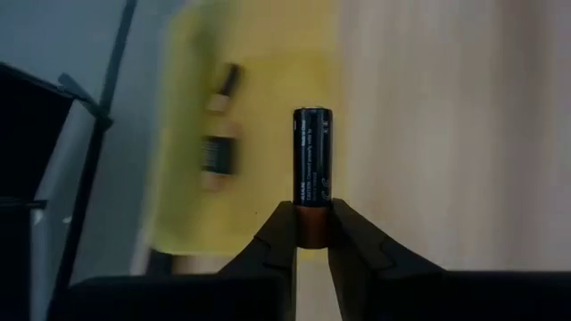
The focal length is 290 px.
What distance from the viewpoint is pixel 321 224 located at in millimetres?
95

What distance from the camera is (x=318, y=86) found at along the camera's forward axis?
0.814ft

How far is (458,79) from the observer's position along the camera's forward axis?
0.223 meters

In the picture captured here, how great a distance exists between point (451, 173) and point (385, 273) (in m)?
0.185

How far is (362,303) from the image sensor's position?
0.223 ft

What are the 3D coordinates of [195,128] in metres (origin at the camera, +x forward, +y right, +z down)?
(0.254, -0.081, -0.030)

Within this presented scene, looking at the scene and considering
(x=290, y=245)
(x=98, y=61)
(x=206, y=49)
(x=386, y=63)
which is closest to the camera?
(x=290, y=245)

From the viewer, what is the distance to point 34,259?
1.149 meters

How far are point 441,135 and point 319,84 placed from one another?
10.5 centimetres

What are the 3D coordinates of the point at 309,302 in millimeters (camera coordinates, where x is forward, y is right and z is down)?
(218, 16, 106)

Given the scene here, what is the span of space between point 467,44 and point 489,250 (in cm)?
15.7

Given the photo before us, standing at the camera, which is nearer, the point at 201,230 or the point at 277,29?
the point at 201,230

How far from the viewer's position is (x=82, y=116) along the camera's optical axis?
1341 mm

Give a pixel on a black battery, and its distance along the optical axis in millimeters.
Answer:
[311,156], 95 millimeters

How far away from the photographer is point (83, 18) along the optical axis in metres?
1.448

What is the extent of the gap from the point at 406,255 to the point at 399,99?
0.625ft

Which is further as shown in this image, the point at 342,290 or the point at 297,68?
the point at 297,68

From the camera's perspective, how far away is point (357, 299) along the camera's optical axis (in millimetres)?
71
